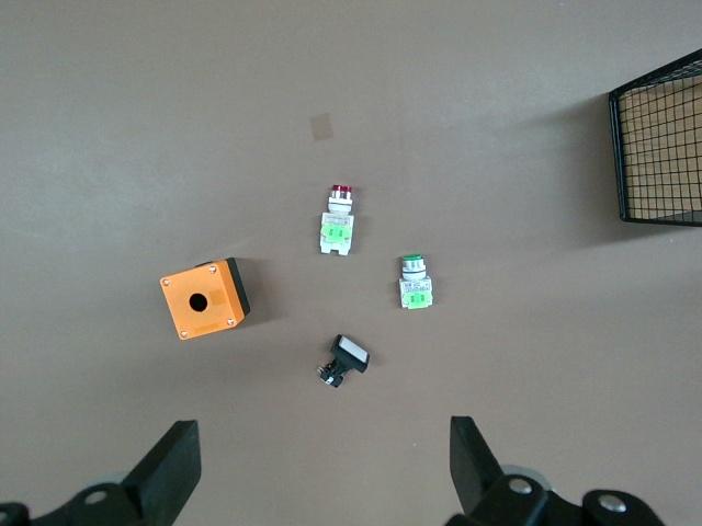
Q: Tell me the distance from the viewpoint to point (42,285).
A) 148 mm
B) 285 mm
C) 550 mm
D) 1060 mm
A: C
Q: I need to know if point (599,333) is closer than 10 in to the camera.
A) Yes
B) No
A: B
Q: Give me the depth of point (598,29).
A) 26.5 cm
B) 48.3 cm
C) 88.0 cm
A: B
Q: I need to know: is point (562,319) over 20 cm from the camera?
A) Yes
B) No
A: A
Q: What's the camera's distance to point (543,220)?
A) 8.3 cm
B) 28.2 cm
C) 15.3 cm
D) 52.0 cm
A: D
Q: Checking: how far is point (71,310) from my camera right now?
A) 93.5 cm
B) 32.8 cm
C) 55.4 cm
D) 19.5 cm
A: C
